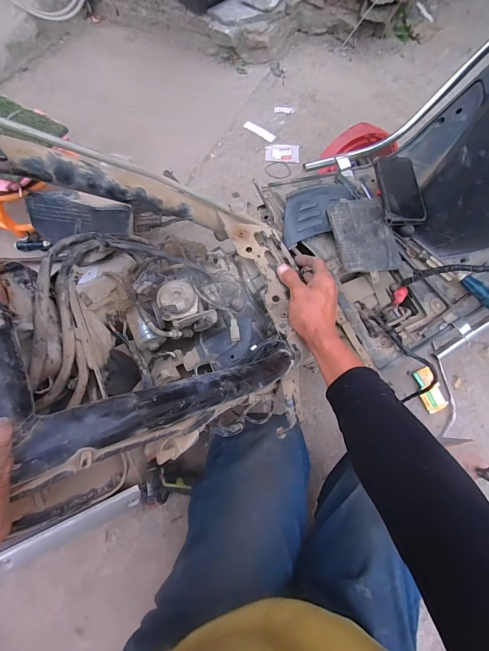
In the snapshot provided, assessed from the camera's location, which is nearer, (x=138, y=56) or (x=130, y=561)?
(x=130, y=561)

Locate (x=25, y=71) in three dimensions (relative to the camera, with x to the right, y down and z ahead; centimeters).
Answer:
(-84.7, -98.3, 120.9)

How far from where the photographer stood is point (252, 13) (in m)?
1.087

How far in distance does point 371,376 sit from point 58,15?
5.690 ft

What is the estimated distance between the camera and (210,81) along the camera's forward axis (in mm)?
1174

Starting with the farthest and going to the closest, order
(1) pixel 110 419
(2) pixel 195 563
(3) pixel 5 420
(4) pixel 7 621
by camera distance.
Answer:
(4) pixel 7 621 > (2) pixel 195 563 > (1) pixel 110 419 > (3) pixel 5 420

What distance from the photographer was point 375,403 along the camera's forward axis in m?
0.356

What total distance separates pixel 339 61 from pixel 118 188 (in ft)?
4.018

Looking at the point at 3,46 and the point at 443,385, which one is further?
the point at 3,46

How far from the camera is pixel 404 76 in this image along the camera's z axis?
1133 millimetres

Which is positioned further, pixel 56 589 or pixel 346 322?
pixel 56 589

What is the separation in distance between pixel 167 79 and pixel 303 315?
1.280 metres

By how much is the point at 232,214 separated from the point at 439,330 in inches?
17.39

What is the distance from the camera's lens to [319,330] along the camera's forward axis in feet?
1.461

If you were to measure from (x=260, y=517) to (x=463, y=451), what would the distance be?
457 mm

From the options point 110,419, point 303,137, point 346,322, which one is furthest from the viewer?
point 303,137

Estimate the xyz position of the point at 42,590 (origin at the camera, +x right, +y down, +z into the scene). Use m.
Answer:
(-0.455, 0.597, 0.705)

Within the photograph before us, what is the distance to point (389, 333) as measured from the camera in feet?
1.821

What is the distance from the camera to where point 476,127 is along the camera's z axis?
0.535 meters

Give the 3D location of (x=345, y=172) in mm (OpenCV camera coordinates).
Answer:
(222, -337, 689)

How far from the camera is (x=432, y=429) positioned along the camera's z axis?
0.811 meters

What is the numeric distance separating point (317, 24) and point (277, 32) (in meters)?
0.163

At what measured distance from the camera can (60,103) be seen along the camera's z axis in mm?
1281
